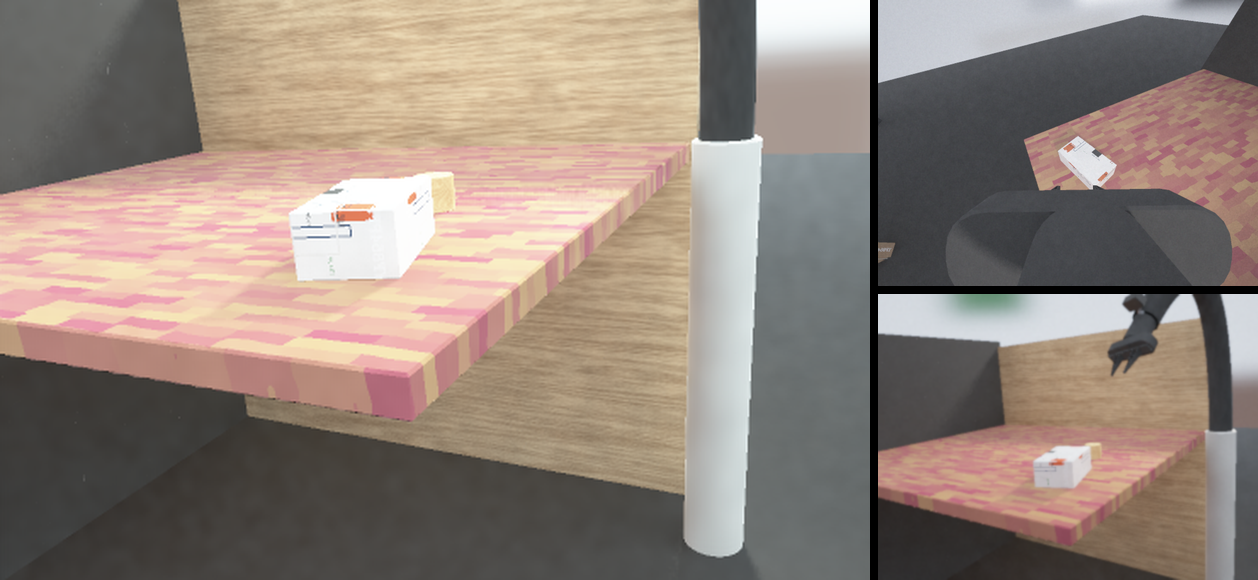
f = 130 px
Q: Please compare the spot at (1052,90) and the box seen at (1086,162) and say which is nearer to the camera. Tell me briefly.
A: The box seen at (1086,162) is the nearer one.
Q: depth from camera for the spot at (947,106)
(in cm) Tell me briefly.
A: Roughly 200 cm.
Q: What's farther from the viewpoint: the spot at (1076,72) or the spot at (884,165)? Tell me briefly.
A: That would be the spot at (1076,72).
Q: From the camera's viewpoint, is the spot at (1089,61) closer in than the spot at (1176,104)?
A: nope
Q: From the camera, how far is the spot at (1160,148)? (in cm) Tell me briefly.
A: The depth is 43 cm.
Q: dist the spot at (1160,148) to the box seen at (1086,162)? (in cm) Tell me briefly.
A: They're about 26 cm apart.
